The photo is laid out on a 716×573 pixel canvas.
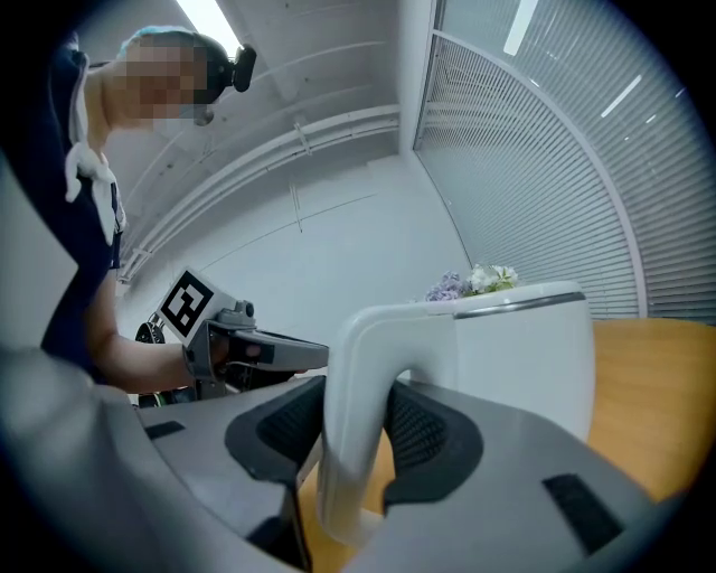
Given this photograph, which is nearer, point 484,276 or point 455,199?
point 484,276

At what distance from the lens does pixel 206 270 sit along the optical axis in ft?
5.933

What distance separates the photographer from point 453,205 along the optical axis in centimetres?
120.1

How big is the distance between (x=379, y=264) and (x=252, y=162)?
1747 millimetres

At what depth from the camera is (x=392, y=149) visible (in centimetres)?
175.7

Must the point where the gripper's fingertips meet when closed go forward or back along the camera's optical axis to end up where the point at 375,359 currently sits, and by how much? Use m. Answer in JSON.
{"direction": "back", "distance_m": 0.029}

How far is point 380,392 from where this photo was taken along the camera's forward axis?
7.6cm

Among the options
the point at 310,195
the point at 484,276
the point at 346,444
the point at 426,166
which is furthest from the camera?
the point at 310,195

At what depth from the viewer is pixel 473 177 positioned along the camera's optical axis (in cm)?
86.1

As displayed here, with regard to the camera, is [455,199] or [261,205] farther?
[261,205]

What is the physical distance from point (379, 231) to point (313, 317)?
3.540 ft

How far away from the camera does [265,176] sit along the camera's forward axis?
1.867 metres

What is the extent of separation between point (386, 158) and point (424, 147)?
0.637 metres

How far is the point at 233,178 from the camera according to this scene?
1.427m

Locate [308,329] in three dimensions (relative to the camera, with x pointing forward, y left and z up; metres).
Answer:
(1.599, 0.492, -0.403)

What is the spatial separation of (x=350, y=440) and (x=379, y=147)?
2560mm

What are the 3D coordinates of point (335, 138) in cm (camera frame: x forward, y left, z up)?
(139.7, 23.9, 155.9)

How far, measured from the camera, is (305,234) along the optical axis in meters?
1.714

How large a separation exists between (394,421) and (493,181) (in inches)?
47.93

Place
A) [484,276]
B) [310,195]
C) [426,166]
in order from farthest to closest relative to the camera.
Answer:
1. [310,195]
2. [426,166]
3. [484,276]

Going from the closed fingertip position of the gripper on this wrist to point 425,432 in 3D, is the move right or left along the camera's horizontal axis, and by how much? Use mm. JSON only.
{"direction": "right", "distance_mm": 34}

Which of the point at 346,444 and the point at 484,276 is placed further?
the point at 484,276

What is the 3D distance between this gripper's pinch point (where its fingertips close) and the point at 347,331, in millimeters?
43

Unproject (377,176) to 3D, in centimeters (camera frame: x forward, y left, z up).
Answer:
(172.1, -22.2, 129.2)

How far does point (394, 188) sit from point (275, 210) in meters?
1.395

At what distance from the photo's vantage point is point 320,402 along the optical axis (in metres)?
0.086

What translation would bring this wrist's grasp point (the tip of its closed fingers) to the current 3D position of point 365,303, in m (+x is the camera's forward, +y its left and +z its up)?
(1.463, -0.073, -0.089)
